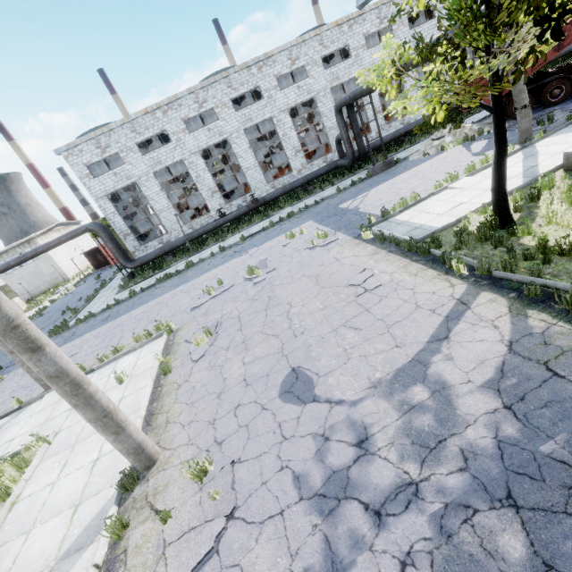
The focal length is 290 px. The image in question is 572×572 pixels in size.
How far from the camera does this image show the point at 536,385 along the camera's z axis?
4070 millimetres

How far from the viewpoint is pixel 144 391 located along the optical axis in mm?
8273

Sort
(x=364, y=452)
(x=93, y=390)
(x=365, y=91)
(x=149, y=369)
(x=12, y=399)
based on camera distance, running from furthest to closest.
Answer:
1. (x=365, y=91)
2. (x=12, y=399)
3. (x=149, y=369)
4. (x=93, y=390)
5. (x=364, y=452)

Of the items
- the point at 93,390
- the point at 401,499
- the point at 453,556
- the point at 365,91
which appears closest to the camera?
the point at 453,556

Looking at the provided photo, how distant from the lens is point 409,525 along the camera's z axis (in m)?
3.35

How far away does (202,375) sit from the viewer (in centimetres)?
775

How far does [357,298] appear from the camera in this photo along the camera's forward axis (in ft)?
25.6

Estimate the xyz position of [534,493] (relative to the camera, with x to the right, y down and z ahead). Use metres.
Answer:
(2.73, 2.28, 3.14)

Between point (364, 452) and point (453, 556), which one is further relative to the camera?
point (364, 452)

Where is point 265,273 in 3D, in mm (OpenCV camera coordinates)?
(-869, -521, 12359)

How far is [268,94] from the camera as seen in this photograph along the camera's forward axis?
83.8 ft

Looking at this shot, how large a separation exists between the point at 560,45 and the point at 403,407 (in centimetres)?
2119

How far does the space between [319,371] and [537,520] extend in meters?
3.70

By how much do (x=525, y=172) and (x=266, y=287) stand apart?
10.2m

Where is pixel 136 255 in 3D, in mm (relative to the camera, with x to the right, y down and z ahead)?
(-14321, -2950, 27359)

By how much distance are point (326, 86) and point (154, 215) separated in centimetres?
2854

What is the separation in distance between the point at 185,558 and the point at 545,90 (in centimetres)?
2440

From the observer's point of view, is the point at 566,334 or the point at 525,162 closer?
the point at 566,334

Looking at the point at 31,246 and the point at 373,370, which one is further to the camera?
the point at 31,246

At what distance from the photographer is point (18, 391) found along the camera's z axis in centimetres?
1259

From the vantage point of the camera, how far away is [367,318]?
6.91 metres

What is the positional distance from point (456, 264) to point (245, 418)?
20.2ft

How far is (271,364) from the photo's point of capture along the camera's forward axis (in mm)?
6953
